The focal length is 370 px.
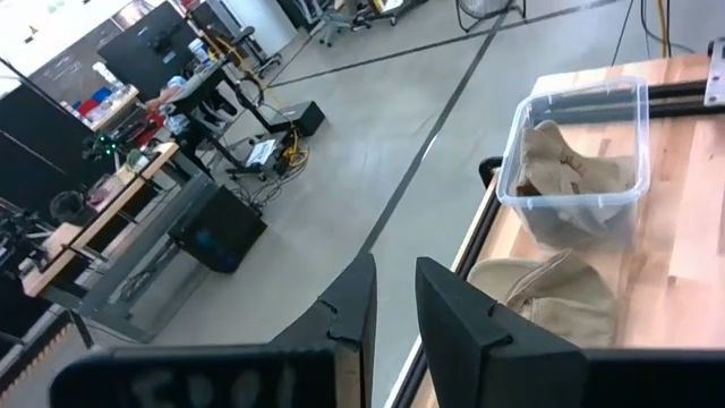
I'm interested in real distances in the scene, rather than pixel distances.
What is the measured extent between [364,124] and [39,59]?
2.97 metres

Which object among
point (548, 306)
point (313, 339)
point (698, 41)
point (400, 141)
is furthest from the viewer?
point (400, 141)

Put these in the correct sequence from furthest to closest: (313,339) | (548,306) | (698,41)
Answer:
(698,41), (548,306), (313,339)

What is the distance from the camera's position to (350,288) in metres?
0.08

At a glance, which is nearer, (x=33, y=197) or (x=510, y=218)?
(x=510, y=218)

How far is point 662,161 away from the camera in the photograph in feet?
1.99

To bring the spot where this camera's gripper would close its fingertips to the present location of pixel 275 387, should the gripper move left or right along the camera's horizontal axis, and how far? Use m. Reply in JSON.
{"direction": "left", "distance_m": 0.019}

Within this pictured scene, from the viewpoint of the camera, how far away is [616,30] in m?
2.21

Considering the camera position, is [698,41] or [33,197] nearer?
[698,41]

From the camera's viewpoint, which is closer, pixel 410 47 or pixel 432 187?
pixel 432 187

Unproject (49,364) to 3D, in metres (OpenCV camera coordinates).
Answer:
(-2.691, 1.336, 3.093)

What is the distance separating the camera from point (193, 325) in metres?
2.48

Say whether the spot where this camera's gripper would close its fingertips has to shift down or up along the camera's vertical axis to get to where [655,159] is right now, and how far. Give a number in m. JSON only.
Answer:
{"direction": "up", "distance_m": 0.100}

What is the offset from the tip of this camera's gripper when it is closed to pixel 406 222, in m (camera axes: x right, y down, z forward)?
(0.217, 0.068, 1.961)

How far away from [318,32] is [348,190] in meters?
3.70

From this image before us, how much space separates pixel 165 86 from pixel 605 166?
3.05m

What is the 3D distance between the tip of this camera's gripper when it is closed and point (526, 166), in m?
0.51

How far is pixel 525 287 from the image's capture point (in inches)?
21.70

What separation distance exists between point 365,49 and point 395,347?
3.55 metres

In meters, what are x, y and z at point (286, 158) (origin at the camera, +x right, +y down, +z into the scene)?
(-0.710, -0.438, 3.277)

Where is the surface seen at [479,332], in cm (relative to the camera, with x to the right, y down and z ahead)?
(2.0, 2.2, 6.4)

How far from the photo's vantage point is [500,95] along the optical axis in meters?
2.36

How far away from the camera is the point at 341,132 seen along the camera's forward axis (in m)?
3.18

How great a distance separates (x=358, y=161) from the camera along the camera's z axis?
2742 mm

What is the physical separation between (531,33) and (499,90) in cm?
63.4

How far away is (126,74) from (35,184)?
1.23m

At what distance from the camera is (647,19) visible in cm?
213.7
